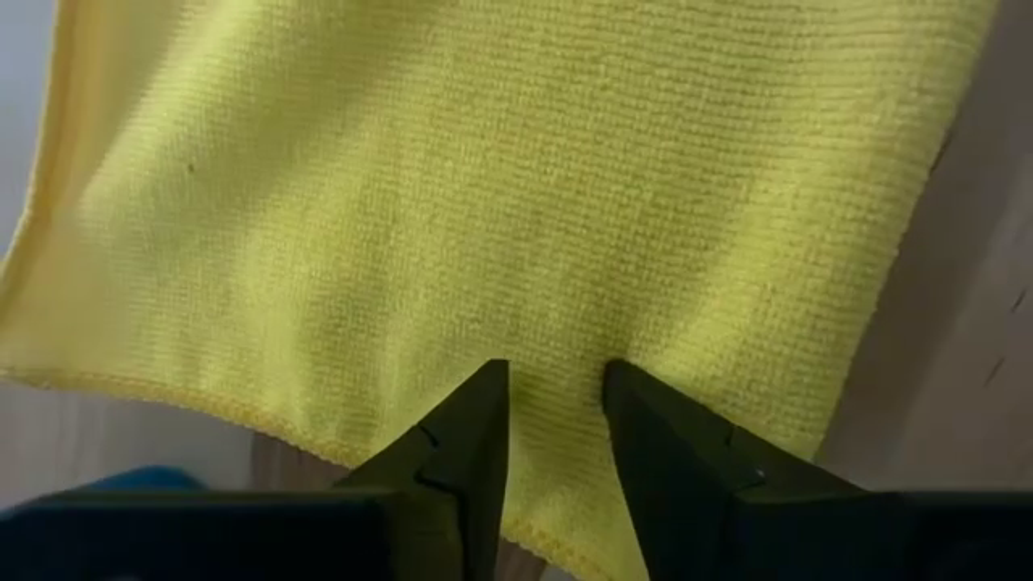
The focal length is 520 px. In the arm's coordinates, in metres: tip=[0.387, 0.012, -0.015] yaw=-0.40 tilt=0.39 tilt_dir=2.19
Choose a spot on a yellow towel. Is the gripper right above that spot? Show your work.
Yellow towel: pixel (381, 192)
Spot straight below the gripper: (568, 386)
Offset right in the image ≈ -0.041 m
Offset up in the image ≈ 0.040 m
Image right, in the arm's axes = (cos(yaw), sin(yaw)) = (cos(-0.40), sin(-0.40)) = (0.921, -0.389)
Image up, in the arm's axes = (-sin(yaw), cos(yaw)) = (0.389, 0.921)
Move = offset right × image right + offset up × image up = -0.041 × (0.921, -0.389) + 0.040 × (0.389, 0.921) = (-0.022, 0.053) m
Target = tip + move = (0.387, 0.012) + (-0.022, 0.053) = (0.365, 0.065) m
Length of the move = √((-0.022)² + 0.053²) = 0.057 m
Lined up (within 0.02 m)? 0.057 ≥ 0.02, so no
